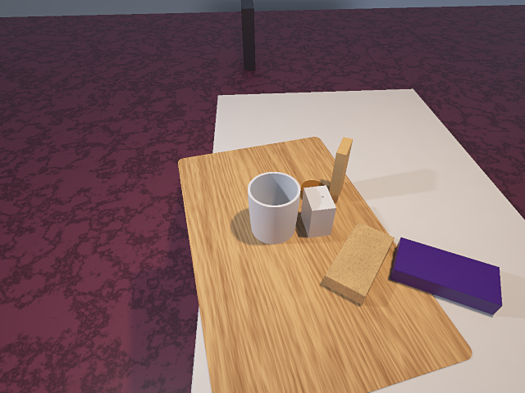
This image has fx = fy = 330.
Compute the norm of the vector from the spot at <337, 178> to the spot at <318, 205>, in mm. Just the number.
94
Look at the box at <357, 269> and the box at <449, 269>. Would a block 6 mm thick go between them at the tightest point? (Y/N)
Y
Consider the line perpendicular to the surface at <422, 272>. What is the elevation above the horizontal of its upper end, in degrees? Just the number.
90
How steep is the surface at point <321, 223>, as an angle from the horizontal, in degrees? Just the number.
90
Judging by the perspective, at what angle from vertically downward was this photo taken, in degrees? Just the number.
46
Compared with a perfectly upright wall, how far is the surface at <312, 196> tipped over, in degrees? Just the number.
89
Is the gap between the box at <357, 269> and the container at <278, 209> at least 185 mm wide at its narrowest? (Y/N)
N
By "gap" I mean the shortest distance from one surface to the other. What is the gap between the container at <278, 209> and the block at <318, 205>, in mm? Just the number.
15
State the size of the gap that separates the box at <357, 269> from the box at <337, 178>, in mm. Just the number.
78
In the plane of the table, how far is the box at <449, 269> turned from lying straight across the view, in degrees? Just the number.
24
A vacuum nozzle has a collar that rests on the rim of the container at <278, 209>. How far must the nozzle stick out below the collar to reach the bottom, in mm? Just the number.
99
